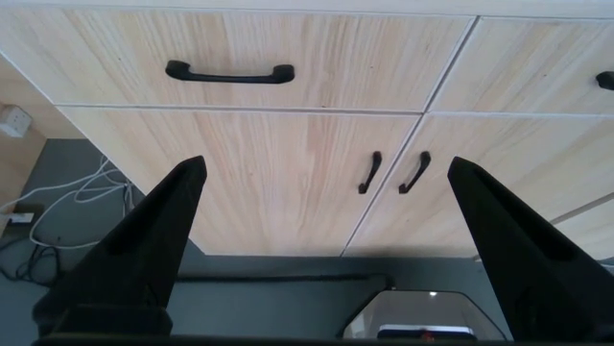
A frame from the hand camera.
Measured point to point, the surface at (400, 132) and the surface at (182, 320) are 32.9 inches apart.
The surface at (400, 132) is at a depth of 16.4 inches.
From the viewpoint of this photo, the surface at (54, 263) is 38.2 inches away.
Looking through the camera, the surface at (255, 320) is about 36.2 inches away.
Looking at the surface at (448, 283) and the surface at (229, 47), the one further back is the surface at (448, 283).
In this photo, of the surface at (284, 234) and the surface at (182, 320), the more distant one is the surface at (182, 320).
